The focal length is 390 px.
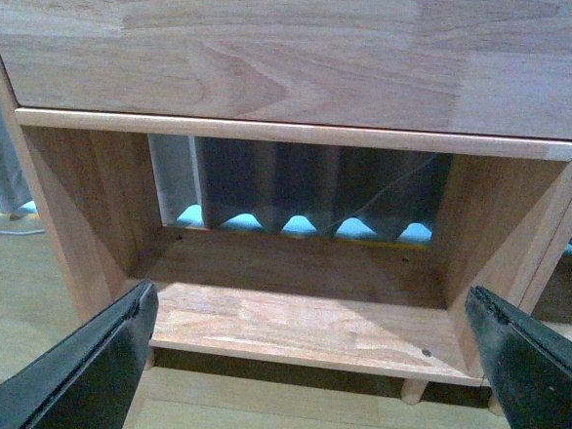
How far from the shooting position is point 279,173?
0.82 meters

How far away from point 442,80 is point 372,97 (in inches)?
2.39

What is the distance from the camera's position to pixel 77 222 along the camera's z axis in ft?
1.67

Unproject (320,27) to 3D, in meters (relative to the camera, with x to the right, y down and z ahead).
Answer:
(0.029, -0.157, 0.327)

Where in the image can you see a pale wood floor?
(22,268)

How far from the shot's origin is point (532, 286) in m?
0.45

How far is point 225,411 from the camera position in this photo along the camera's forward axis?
0.63m

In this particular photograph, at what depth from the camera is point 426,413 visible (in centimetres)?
63.7

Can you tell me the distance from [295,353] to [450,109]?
1.265 feet

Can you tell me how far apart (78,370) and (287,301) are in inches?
23.47

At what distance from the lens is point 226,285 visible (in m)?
0.68

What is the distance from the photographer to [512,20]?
1.036 ft

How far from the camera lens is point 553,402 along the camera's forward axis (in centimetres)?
7.5

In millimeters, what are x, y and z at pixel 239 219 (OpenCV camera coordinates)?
(-105, 12, 879)

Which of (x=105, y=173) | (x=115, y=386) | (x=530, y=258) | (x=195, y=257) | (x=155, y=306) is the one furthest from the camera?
(x=195, y=257)

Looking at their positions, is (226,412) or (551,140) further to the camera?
(226,412)

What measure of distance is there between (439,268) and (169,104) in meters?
0.52

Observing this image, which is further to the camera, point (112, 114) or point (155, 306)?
point (112, 114)
